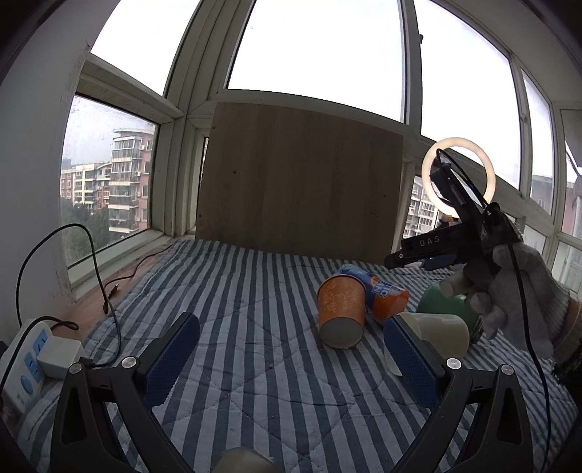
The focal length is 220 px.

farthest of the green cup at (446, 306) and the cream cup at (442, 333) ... The green cup
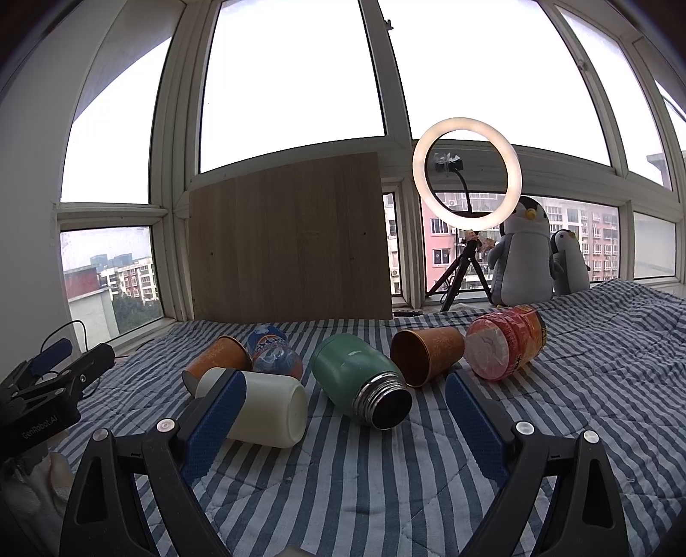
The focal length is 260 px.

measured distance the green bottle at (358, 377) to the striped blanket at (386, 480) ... 3.9 in
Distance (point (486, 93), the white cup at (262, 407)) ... 37.1 in
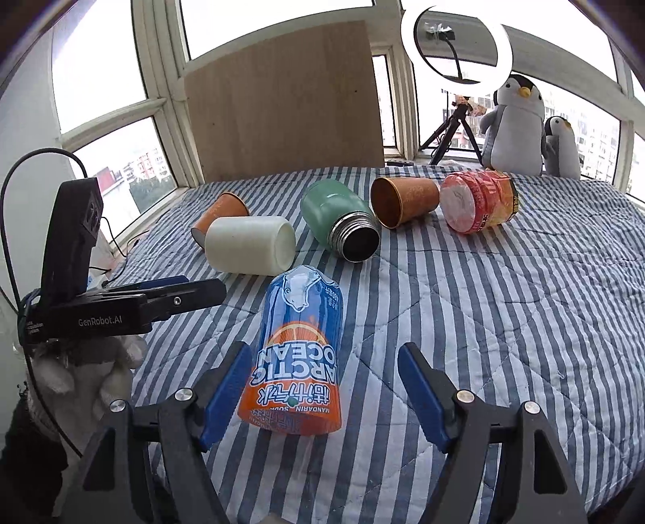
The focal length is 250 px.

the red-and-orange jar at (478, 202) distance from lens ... 9.8 in
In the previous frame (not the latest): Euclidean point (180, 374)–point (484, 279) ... 27.2 in
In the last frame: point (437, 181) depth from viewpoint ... 17.3 in
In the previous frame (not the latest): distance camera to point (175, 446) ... 2.4 in
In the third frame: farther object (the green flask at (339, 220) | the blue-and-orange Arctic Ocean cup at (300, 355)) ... The green flask
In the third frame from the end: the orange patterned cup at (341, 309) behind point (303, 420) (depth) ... 3.8 in
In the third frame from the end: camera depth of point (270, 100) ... 21.2 in
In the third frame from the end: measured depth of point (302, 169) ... 21.8 in
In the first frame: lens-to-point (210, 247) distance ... 19.8 in
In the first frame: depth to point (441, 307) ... 11.1 in
